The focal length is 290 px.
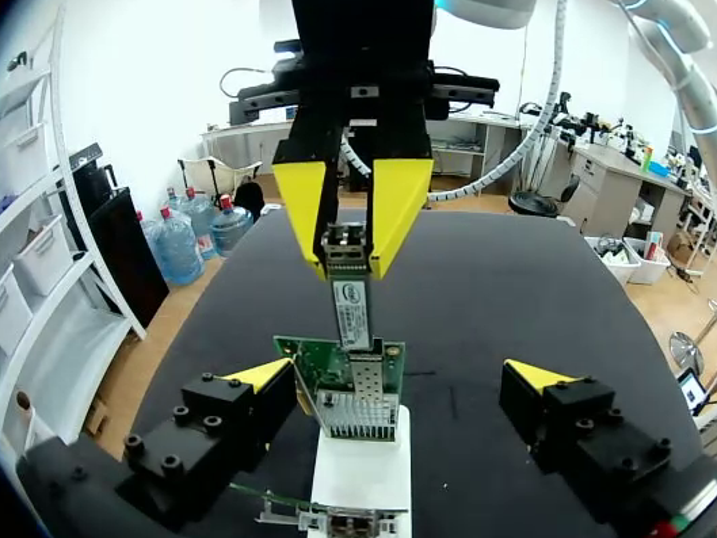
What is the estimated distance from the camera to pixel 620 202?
4.065 ft

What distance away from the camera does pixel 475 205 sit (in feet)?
7.622

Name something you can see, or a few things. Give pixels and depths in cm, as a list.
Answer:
- optical module (353, 315): 11.7 cm
- green board (302, 361): 14.4 cm
- network port (366, 377): 14.3 cm

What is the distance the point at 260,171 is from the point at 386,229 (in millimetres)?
3285

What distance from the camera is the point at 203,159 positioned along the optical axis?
5.288 ft

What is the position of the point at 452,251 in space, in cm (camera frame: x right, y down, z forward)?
(15.1, -2.8, 44.6)

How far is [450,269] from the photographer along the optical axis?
412mm

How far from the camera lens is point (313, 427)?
0.779 feet

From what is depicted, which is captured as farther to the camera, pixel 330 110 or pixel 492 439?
pixel 492 439

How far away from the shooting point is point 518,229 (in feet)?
1.618

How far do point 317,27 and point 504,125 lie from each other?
2.419 m

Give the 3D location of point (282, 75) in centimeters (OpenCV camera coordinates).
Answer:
(-4.6, -10.5, 12.7)

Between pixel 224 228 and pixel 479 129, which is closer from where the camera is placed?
pixel 224 228

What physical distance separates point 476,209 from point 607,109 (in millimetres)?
1931

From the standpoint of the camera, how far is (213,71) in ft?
6.589

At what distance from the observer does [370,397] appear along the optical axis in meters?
0.158

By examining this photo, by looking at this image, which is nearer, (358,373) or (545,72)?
(358,373)

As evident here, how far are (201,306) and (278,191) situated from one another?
2490mm
